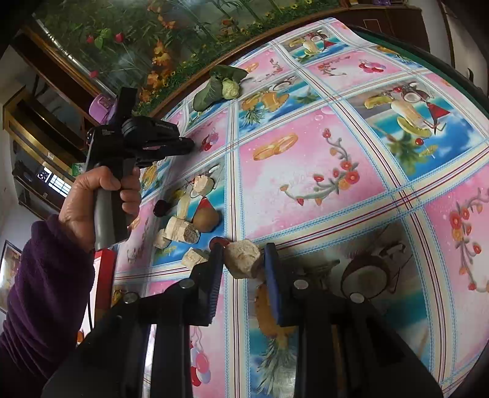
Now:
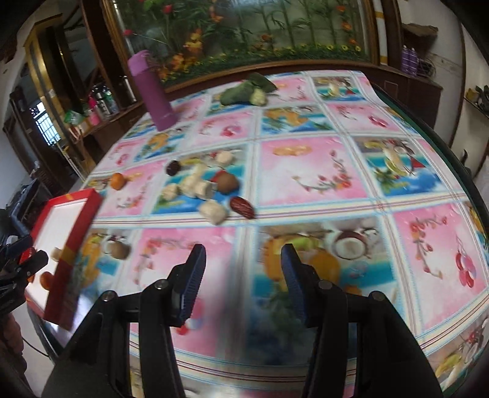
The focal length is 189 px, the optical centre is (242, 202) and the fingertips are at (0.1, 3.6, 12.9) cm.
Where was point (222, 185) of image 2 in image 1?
[201, 224]
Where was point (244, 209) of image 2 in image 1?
[227, 253]
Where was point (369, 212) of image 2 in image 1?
[391, 216]
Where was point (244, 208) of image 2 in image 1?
[226, 251]
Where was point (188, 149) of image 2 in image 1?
[172, 179]
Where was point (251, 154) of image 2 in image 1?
[230, 168]
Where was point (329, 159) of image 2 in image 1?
[323, 144]
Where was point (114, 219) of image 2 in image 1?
[128, 274]
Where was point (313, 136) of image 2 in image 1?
[297, 117]
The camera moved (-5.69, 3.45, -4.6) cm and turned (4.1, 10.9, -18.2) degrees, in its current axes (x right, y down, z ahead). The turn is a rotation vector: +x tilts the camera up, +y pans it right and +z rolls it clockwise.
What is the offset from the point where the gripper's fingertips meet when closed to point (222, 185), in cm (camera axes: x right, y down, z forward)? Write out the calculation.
Match in image 1: (201, 224)
Lens distortion: small
With the camera's turn undone = (201, 224) rotated by (-4.1, -10.9, 18.2) degrees = (154, 219)
Shift in x = 154 - 222 = -68 px
Pixels from centre = 154 - 242 = -88 px
Depth = (focal length × move right - pixels from centre × move ahead) / shift = (189 × (-5.69) - (-88) × (-4.6)) / (-68) = (-1075.41 - 404.8) / (-68) = -1480.21 / (-68) = 21.8 cm
Right of the camera = (x - centre x) × depth / focal length = (222 - 242) × 21.8 / 189 = -2.3 cm
Down from the camera = (y - centre y) × depth / focal length = (185 - 202) × 21.8 / 189 = -2.0 cm
From the fingertips = (right, down, depth) - fingertips = (-2.3, -2.0, 21.8) - (0.1, 3.6, 12.9) = (-2.4, -5.6, 8.9) cm
Is that point where the fingertips would close? no
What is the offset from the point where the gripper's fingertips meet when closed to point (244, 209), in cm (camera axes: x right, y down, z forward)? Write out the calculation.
Match in image 1: (227, 253)
Lens distortion: small
With the camera's turn undone = (227, 253) rotated by (-4.1, -10.9, 18.2) degrees = (171, 256)
Shift in x = 171 - 244 = -73 px
Pixels from centre = 171 - 242 = -71 px
Depth = (focal length × move right - pixels from centre × move ahead) / shift = (189 × (-5.69) - (-71) × (-4.6)) / (-73) = (-1075.41 - 326.6) / (-73) = -1402.01 / (-73) = 19.2 cm
Right of the camera = (x - centre x) × depth / focal length = (244 - 242) × 19.2 / 189 = 0.2 cm
Down from the camera = (y - centre y) × depth / focal length = (209 - 202) × 19.2 / 189 = 0.7 cm
From the fingertips = (right, down, depth) - fingertips = (0.2, 0.7, 19.2) - (0.1, 3.6, 12.9) = (0.1, -2.9, 6.3) cm
Is that point where the fingertips would close? no
